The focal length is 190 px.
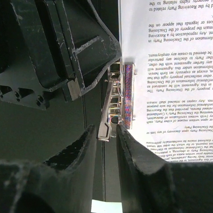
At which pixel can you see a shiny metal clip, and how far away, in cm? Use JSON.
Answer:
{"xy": [128, 95], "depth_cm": 19.6}

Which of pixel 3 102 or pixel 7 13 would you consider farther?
pixel 3 102

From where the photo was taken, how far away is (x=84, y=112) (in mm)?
210

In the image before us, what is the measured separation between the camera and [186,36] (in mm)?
170

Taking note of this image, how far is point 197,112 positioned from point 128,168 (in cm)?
15.4

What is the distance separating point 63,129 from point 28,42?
0.155 metres

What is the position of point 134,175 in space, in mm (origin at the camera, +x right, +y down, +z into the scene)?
(8, 20, 56)

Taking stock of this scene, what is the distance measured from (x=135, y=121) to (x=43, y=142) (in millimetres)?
113

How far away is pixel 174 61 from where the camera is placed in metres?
0.180

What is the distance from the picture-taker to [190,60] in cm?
17.8

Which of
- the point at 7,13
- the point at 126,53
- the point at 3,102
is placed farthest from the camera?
the point at 3,102

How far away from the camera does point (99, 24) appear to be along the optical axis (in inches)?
5.46

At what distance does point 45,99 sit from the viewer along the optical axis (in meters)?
0.092

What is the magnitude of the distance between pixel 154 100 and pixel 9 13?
0.154m

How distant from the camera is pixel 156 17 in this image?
166mm

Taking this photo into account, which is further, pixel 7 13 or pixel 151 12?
pixel 151 12

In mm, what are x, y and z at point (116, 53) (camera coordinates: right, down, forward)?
(9, -45, 161)

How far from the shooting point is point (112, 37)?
15.3 centimetres
